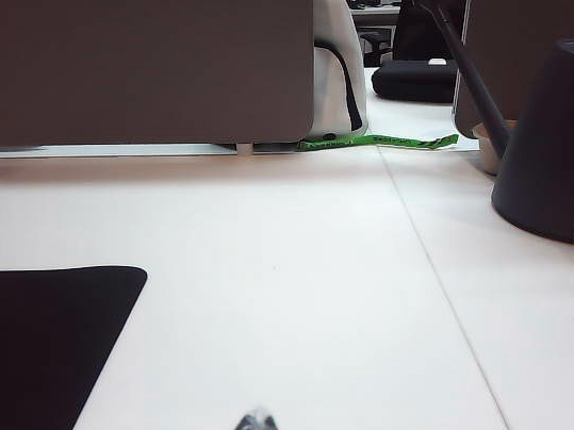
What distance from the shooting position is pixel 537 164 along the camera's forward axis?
0.470 m

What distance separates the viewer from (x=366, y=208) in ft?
1.784

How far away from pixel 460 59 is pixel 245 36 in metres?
0.271

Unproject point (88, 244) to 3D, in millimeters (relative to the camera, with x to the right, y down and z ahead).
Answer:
(-195, 29, 486)

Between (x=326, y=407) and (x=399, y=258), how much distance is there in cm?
18.9

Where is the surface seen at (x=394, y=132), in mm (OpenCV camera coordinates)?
(179, -137, 803)

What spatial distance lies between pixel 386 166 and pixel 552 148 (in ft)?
0.772

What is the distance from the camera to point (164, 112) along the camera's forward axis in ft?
2.245

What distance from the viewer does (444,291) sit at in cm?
39.8

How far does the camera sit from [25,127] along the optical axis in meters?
0.699

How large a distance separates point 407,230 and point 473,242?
6.5cm

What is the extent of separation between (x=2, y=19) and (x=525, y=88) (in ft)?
2.238

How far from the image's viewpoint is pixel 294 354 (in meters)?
0.335

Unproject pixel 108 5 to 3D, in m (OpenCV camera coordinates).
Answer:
(-0.222, -0.260, 0.622)

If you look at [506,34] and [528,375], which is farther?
[506,34]

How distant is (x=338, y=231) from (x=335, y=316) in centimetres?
13.9

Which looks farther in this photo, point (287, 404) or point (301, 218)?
point (301, 218)

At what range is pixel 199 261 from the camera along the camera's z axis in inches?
17.75

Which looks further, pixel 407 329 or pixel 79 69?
pixel 79 69

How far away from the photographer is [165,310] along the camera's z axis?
38.5cm

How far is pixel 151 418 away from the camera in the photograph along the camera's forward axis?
11.44 inches

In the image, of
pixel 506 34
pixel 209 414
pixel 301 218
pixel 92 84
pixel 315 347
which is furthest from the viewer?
pixel 92 84

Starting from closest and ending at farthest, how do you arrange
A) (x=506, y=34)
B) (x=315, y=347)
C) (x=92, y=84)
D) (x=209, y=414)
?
(x=209, y=414)
(x=315, y=347)
(x=506, y=34)
(x=92, y=84)
